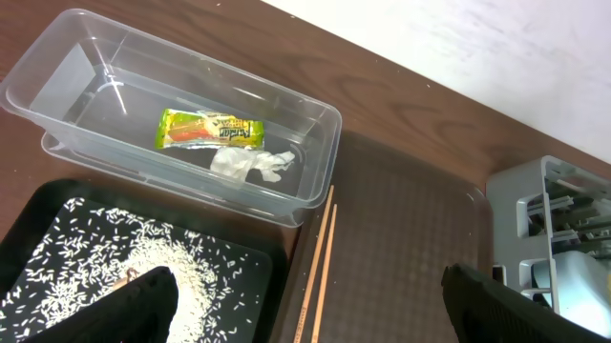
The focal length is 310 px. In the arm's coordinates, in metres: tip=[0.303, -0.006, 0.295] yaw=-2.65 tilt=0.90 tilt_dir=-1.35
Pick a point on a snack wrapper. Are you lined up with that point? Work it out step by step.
Snack wrapper: at (208, 131)
Spot straight below the gripper: (225, 295)
Gap right in the image ≈ -0.044 m
Gap up in the image ≈ 0.203 m
Image right, in the arm's axes = (cos(yaw), sin(yaw)) = (cos(-2.65), sin(-2.65)) = (-0.882, -0.472)
Image up, in the arm's axes = (-sin(yaw), cos(yaw)) = (0.472, -0.882)
Move = gap right × image right + gap up × image up = -0.044 × (-0.882, -0.472) + 0.203 × (0.472, -0.882) = (0.135, -0.158) m
Target = tip + move = (0.303, -0.006) + (0.135, -0.158) = (0.438, -0.164) m
Length of the move = √(0.135² + (-0.158)²) = 0.208 m
Lined up (within 0.02 m)? 0.208 ≥ 0.02, so no
